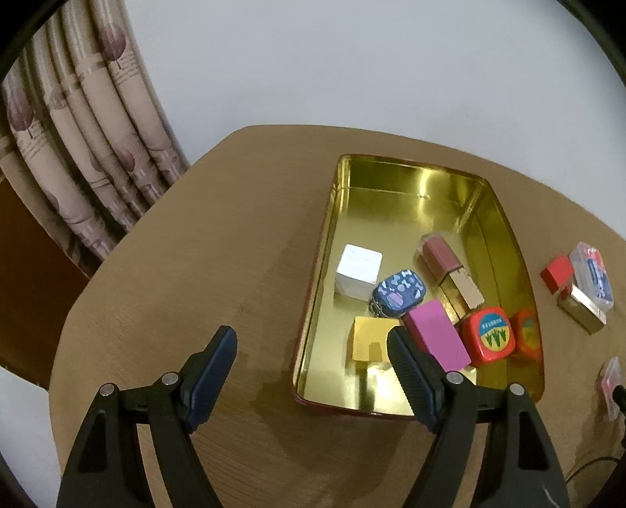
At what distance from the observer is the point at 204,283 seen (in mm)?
230

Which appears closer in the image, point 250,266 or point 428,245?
point 428,245

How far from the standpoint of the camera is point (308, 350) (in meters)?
0.175

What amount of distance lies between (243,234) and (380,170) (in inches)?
6.71

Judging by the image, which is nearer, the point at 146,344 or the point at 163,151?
the point at 146,344

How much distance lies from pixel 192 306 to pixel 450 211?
0.303 meters

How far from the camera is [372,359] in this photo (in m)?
0.137

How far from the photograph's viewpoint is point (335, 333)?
0.608ft

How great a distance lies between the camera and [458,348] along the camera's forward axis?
147 millimetres

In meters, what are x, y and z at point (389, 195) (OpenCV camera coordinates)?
(0.094, -0.081, 0.268)

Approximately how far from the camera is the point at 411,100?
1.020 ft

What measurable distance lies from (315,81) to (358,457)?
20.32 inches

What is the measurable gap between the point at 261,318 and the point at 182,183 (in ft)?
0.949

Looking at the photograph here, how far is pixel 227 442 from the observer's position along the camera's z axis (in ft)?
0.465

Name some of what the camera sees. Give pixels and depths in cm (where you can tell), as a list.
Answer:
- yellow block (370,344): 14.1 cm
- white cube (359,271): 17.4 cm
- blue patterned tin (398,293): 16.9 cm
- magenta block (436,340): 15.3 cm
- curtain (78,156)

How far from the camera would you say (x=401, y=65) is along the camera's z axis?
265 millimetres

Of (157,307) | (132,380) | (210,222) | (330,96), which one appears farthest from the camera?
(330,96)

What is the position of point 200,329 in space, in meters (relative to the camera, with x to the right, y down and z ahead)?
(-0.101, 0.060, 0.201)
